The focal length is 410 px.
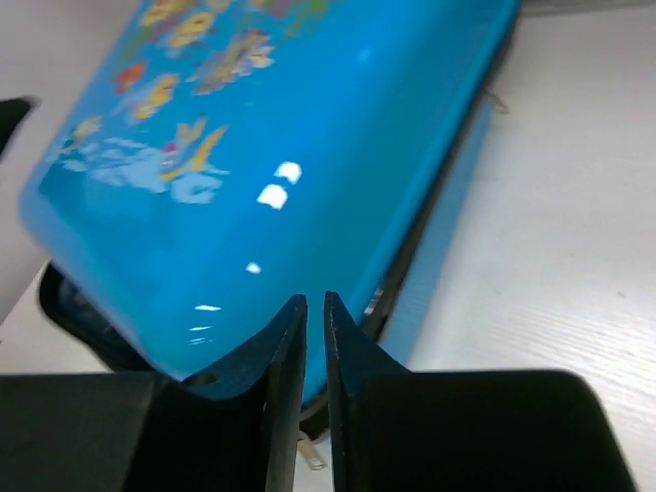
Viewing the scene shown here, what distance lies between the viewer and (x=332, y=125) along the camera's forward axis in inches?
8.79

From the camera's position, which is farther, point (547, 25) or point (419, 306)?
point (547, 25)

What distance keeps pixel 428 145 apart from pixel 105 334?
0.299m

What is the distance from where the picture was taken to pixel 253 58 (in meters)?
0.270

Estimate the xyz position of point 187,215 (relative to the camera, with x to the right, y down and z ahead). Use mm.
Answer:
(-80, -19, 227)

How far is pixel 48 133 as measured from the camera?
0.699 m

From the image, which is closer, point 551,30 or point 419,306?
point 419,306

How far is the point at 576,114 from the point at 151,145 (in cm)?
37.4

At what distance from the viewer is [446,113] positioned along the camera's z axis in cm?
27.3

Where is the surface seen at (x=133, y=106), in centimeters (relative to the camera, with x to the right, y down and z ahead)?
(-15.4, -11.3, 31.6)

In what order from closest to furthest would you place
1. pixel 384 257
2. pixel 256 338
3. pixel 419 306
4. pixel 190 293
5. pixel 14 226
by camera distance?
pixel 256 338 < pixel 190 293 < pixel 384 257 < pixel 419 306 < pixel 14 226

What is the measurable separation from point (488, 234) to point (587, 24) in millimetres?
259

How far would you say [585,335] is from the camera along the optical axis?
29.7cm

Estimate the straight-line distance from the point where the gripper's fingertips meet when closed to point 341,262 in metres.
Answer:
0.080

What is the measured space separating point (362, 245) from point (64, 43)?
2.451 ft

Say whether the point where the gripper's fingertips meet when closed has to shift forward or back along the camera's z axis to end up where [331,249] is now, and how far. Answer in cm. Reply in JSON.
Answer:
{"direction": "forward", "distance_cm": 7.4}

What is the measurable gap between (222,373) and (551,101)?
0.432m

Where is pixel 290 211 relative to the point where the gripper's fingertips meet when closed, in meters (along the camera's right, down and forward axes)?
(-0.016, -0.039, 0.065)

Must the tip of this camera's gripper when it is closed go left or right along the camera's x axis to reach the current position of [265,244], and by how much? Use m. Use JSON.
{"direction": "left", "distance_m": 0.028}

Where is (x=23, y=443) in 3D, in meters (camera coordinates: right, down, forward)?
(-0.023, 0.015, 0.030)

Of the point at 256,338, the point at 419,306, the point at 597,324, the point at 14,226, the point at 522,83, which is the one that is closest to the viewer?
the point at 256,338

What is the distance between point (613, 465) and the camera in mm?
29

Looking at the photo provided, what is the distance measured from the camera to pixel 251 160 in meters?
0.226

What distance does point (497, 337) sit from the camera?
0.324 m

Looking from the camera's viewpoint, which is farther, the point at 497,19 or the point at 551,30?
the point at 551,30

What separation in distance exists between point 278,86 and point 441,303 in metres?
0.225

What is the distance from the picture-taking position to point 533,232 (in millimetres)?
349
